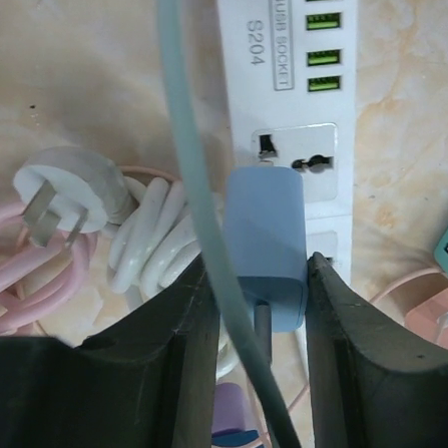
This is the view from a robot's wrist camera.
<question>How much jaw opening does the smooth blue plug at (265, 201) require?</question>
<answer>0.9in.</answer>
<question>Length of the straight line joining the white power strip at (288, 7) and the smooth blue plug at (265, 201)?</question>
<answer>2.7in.</answer>
